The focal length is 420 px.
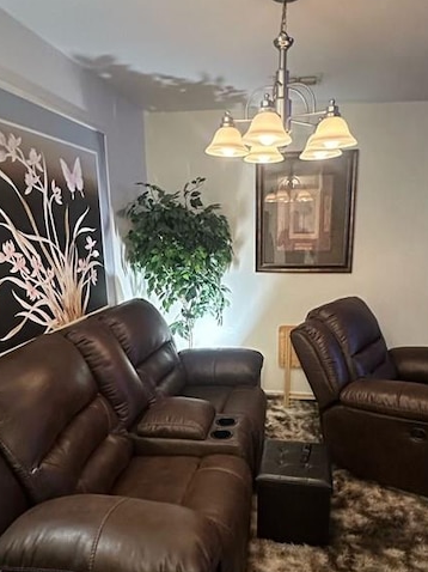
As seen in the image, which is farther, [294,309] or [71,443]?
[294,309]

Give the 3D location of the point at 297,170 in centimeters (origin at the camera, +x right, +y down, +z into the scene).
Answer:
(65, -87, 335)

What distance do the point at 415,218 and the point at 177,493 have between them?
270 cm

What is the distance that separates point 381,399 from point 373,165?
185 centimetres

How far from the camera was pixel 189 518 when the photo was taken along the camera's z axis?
48.8 inches

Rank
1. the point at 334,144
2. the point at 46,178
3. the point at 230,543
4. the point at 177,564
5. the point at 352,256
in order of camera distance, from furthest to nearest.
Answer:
1. the point at 352,256
2. the point at 46,178
3. the point at 334,144
4. the point at 230,543
5. the point at 177,564

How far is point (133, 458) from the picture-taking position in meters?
1.93

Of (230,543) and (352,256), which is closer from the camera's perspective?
(230,543)

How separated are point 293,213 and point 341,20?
1581 mm

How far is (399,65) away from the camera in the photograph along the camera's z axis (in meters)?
2.42

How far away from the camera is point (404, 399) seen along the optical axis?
7.08ft

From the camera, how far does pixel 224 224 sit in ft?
10.9

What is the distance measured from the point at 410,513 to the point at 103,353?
5.87 feet

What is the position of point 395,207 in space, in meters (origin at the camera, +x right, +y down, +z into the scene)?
(1.40, -0.58, 3.27)

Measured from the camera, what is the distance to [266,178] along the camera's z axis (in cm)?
340

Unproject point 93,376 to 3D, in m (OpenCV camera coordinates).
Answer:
(-0.56, 0.43, 1.98)

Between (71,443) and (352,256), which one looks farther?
(352,256)

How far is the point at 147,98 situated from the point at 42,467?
2548 millimetres

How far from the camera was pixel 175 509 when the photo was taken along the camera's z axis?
4.21ft

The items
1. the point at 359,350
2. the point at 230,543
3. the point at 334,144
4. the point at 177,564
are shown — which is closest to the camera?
the point at 177,564

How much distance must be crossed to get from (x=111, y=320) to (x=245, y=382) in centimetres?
94

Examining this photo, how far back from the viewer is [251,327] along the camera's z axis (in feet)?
11.8

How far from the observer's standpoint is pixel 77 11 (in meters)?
1.89
